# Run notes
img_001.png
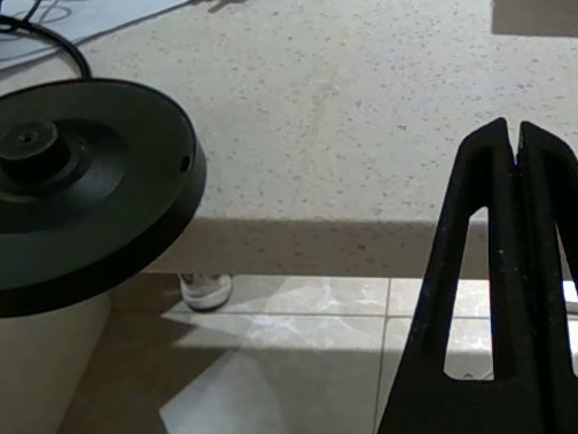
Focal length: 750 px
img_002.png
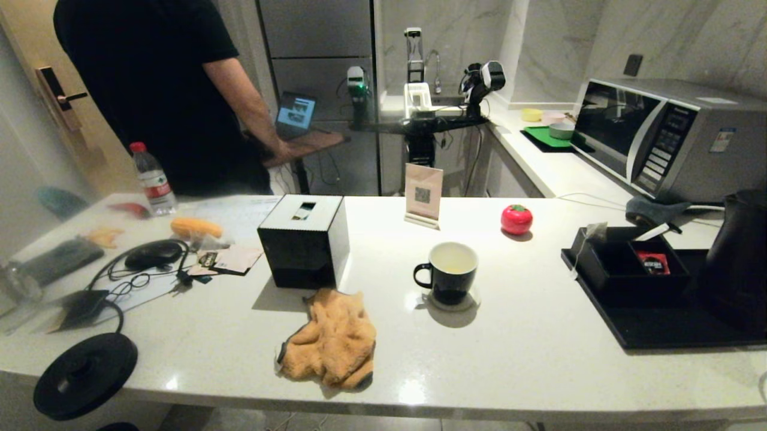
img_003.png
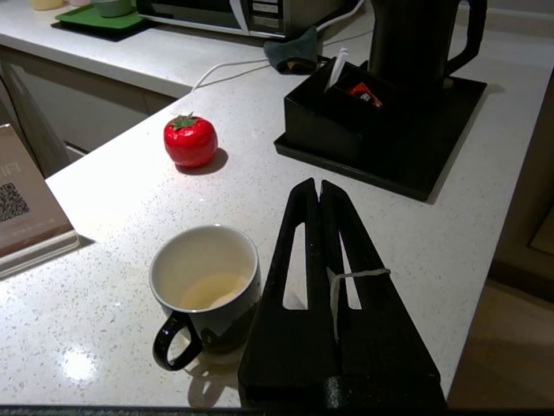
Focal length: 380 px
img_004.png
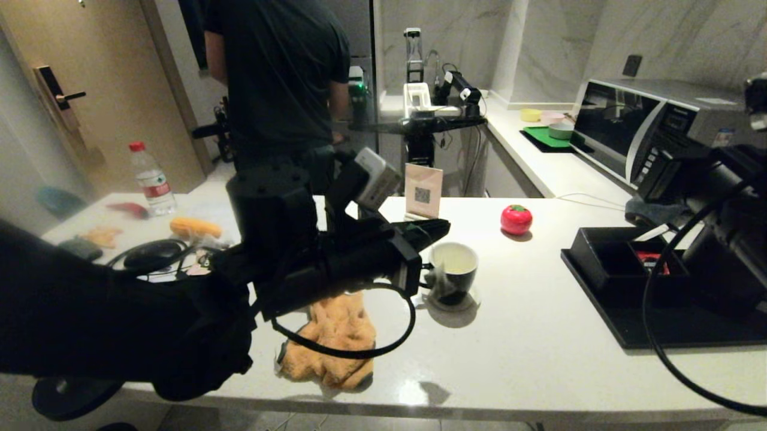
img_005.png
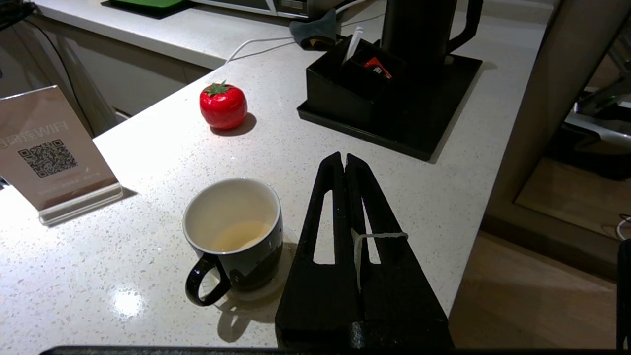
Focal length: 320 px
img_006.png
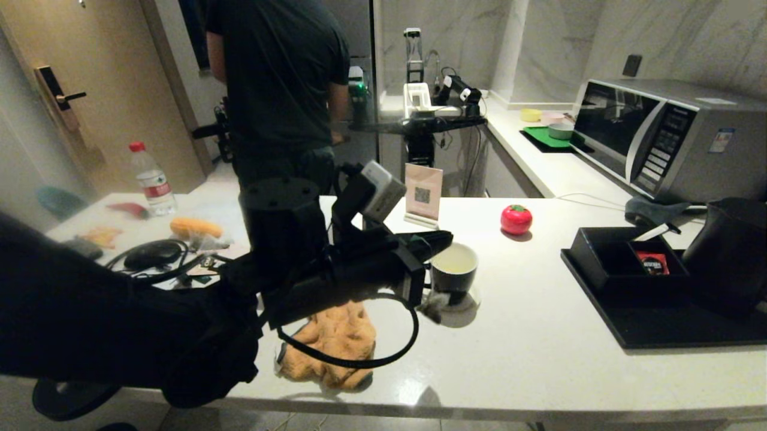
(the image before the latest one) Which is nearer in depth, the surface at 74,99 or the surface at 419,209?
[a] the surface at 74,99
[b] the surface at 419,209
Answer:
b
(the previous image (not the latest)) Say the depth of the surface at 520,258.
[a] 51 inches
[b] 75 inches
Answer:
a
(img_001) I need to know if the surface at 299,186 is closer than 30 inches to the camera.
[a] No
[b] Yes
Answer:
b
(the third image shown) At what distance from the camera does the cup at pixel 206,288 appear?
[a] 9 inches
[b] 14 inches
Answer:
b
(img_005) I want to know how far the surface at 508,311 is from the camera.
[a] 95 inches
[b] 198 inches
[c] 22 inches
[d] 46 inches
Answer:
d
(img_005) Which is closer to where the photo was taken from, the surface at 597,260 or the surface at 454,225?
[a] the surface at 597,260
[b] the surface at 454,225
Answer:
b
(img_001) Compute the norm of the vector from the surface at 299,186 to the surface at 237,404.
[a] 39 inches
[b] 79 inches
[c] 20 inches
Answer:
a
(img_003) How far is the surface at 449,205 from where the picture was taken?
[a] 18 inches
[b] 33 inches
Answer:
a
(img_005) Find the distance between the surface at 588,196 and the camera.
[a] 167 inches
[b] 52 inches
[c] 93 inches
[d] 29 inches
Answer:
b
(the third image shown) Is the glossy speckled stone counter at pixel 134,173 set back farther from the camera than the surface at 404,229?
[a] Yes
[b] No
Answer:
a
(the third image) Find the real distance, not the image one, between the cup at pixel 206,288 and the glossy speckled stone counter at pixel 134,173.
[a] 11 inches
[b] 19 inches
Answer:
a
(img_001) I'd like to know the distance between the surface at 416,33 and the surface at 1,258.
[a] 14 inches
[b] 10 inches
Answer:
b
